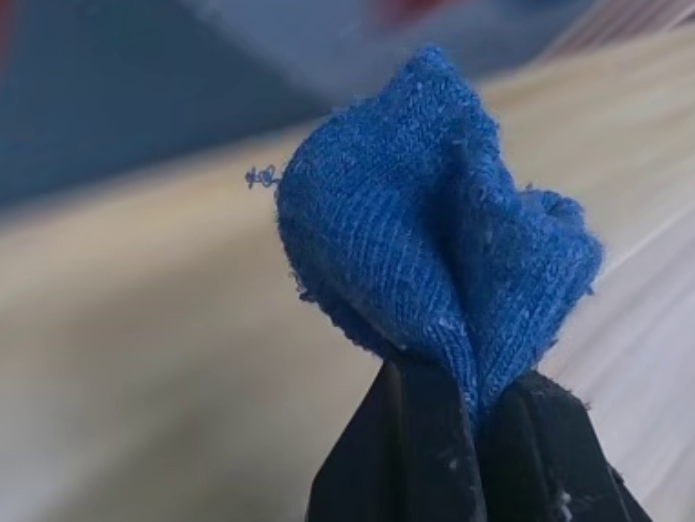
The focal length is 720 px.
Q1. How far from the camera would you say the blue fabric at column 411, row 238 is?
A1. 87 millimeters from the camera.

Q2. What would you say the width of the blue fabric at column 411, row 238 is?
A2. That'd be about 28 millimeters.

